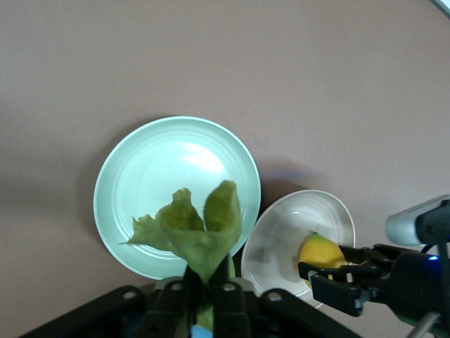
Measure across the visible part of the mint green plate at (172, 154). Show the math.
Real size ~ 19.5 cm
Edge pixels: (97, 226), (254, 163)
Size in pixels = sqrt((254 - 97)**2 + (226 - 163)**2) = 169 px
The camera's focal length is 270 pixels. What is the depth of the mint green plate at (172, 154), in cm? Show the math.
Distance from the camera = focal length * real size / size in pixels = 270 * 19.5 / 169 = 31.2 cm
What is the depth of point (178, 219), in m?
0.140
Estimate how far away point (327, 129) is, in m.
0.410
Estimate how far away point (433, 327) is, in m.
0.221
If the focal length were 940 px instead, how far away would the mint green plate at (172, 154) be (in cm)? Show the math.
Distance from the camera = focal length * real size / size in pixels = 940 * 19.5 / 169 = 108.5 cm
